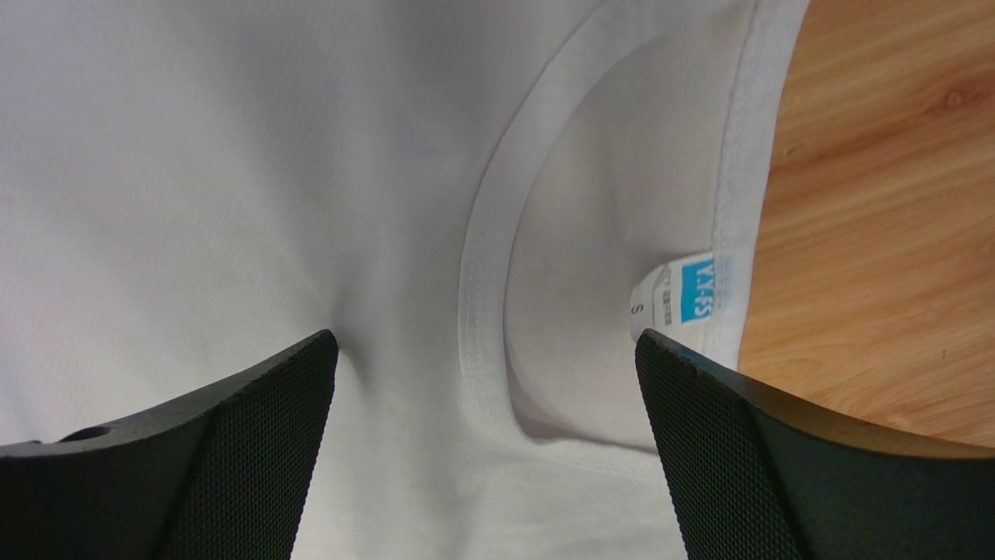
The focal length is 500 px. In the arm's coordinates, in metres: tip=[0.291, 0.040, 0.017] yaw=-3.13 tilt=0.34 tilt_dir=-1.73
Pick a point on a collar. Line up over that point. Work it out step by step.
Collar: pixel (490, 281)
Spot straight below the gripper: (488, 321)
Error right in the picture ≈ 0.001 m
Error up in the picture ≈ 0.015 m
Picture right, in the arm's axes = (cos(yaw), sin(yaw)) = (cos(-3.13), sin(-3.13)) = (-1.000, -0.012)
Picture up, in the arm's axes = (-sin(yaw), cos(yaw)) = (0.012, -1.000)
Move = error right × picture right + error up × picture up = 0.001 × (-1.000, -0.012) + 0.015 × (0.012, -1.000) = (-0.001, -0.015) m
New position = tip + move = (0.291, 0.040) + (-0.001, -0.015) = (0.290, 0.025) m
Length of the move = √((-0.001)² + (-0.015)²) = 0.015 m
Lined up already (within 0.02 m)? 0.015 < 0.02, so yes
